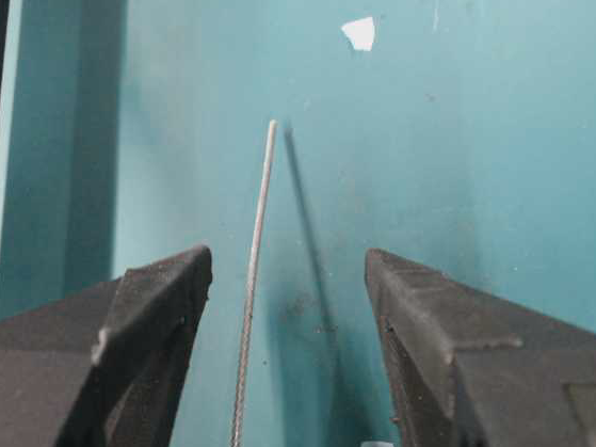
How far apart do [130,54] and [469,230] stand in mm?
116

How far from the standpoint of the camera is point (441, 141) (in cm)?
20.1

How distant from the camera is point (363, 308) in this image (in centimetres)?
19.1

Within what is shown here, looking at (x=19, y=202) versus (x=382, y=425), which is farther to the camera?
(x=19, y=202)

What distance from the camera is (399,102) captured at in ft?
0.68

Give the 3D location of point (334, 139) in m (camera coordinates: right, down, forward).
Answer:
(0.011, -0.025, 0.204)

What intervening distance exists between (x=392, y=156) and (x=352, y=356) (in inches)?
2.32

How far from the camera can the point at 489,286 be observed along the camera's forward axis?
0.622 ft

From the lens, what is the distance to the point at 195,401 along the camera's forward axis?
187mm

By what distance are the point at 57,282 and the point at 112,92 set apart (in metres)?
0.06

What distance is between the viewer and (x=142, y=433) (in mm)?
120

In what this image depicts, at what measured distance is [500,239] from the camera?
0.632 ft

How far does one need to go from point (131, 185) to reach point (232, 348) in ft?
0.19

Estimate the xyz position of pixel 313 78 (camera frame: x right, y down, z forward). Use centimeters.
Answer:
(0.5, -4.4, 21.0)

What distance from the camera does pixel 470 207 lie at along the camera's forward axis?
196mm

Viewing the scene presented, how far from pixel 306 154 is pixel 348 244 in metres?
0.03

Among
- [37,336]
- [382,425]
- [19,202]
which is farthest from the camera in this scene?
[19,202]

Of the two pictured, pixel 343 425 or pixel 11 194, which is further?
pixel 11 194

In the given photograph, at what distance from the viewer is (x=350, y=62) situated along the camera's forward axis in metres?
0.21

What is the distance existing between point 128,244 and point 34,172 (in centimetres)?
3.7

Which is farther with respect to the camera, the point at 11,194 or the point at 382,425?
the point at 11,194

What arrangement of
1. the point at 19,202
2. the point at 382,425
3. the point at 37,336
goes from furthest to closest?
the point at 19,202, the point at 382,425, the point at 37,336

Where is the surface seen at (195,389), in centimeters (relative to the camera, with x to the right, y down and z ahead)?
(-2.8, 4.5, 18.8)
